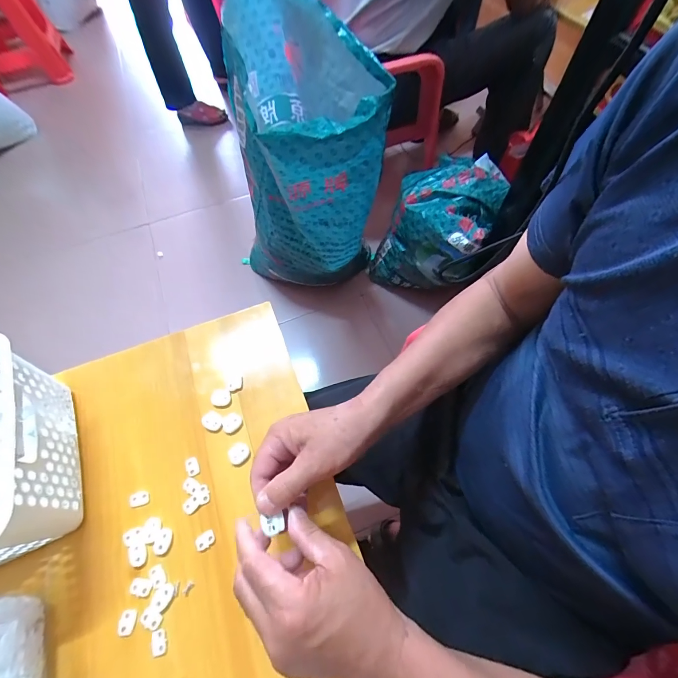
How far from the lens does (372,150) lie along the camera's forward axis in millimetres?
631

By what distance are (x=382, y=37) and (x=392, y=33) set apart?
0.028 meters

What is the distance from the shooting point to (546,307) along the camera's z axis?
35.4 cm

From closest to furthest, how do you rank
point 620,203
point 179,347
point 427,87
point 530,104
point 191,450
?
point 620,203 → point 191,450 → point 179,347 → point 427,87 → point 530,104

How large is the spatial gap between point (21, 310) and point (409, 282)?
137.3 cm

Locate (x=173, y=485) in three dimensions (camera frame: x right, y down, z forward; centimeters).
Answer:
(-18.2, 16.1, 37.4)

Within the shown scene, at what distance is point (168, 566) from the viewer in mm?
339

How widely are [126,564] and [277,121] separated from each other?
923 mm

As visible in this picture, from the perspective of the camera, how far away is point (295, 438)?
0.302 m

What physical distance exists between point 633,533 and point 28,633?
0.481m

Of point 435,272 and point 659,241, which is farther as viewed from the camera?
point 435,272

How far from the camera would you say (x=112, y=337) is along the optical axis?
1.407m

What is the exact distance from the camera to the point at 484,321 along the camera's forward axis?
36.2 cm

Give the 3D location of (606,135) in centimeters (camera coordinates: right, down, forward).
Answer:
(17.1, -13.0, 21.7)

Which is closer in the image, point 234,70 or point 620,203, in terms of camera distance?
point 620,203

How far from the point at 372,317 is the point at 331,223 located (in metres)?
0.465

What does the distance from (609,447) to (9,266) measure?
170.1 centimetres

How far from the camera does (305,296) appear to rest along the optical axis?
41.13 inches

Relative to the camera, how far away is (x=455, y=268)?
0.886 m

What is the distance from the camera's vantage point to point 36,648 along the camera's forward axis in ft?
0.969

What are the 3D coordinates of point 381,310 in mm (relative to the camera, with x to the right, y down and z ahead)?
(143, -97, 1153)

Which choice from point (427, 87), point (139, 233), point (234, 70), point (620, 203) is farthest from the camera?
point (139, 233)

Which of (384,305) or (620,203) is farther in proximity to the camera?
(384,305)
